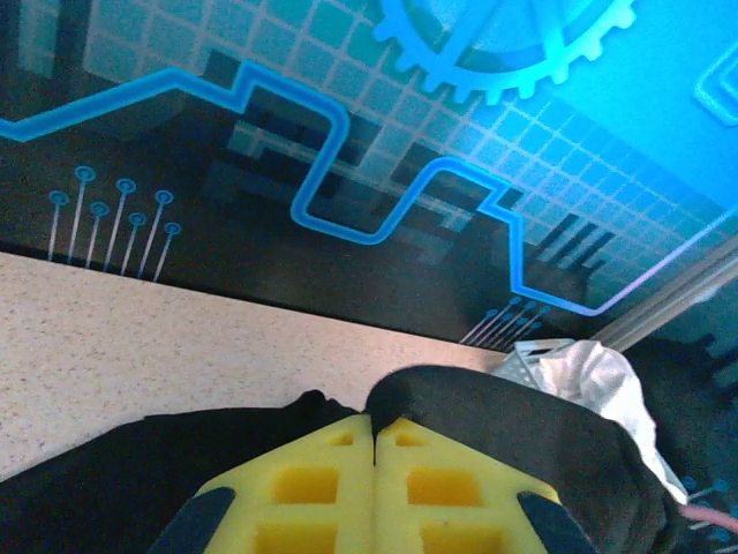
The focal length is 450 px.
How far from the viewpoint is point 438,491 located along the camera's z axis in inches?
2.79

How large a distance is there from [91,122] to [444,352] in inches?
22.60

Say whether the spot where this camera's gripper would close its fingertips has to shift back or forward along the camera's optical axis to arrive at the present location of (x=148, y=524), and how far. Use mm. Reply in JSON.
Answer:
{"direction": "forward", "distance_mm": 254}

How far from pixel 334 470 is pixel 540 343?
0.77 m

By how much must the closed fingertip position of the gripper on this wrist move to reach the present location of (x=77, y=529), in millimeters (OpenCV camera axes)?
(-219, 155, 239)

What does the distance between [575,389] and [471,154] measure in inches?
18.41

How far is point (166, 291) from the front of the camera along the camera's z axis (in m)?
0.54

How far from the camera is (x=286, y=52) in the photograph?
39.0 centimetres

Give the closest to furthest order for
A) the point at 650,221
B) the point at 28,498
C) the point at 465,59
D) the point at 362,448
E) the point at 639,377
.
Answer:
the point at 362,448
the point at 28,498
the point at 465,59
the point at 650,221
the point at 639,377

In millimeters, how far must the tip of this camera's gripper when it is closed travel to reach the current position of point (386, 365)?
572

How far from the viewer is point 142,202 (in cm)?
46.9

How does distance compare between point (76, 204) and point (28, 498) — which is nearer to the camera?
point (28, 498)

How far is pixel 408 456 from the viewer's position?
72 millimetres

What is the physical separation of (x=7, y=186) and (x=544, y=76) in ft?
1.77

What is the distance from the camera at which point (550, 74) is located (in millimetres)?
452

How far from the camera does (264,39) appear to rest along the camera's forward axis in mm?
380

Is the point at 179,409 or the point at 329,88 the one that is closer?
the point at 329,88

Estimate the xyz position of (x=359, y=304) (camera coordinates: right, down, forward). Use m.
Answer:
(-0.014, 0.040, 0.656)

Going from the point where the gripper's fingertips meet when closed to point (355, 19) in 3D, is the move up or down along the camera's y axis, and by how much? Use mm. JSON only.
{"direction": "up", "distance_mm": 255}

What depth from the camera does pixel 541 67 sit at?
1.458ft

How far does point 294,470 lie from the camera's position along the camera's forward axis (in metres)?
0.07

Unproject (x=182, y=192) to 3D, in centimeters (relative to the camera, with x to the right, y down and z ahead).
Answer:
(-19.6, -8.8, 47.0)

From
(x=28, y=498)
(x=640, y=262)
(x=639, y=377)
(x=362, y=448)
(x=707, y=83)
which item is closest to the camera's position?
(x=362, y=448)

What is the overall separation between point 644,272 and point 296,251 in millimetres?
571

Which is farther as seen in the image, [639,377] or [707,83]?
[639,377]

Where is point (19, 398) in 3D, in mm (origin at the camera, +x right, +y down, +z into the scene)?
(-308, 108, 391)

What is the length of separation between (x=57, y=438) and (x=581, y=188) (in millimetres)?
629
